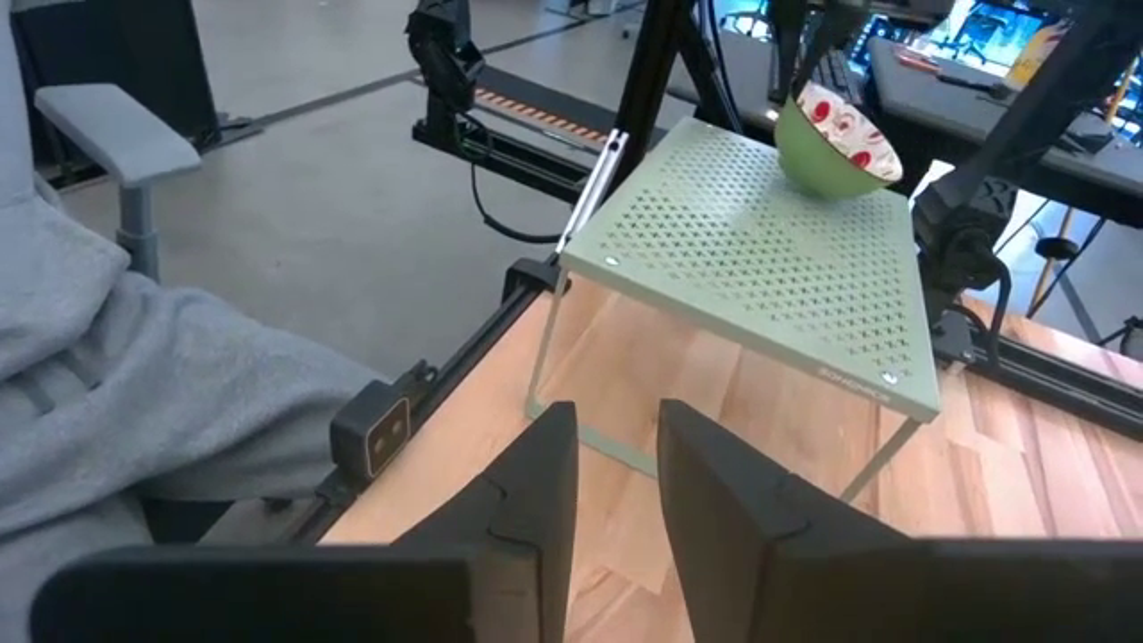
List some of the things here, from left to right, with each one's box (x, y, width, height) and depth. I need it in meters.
- gray office chair: [34, 84, 166, 196]; 0.728 m
- black desk: [866, 39, 277, 188]; 0.887 m

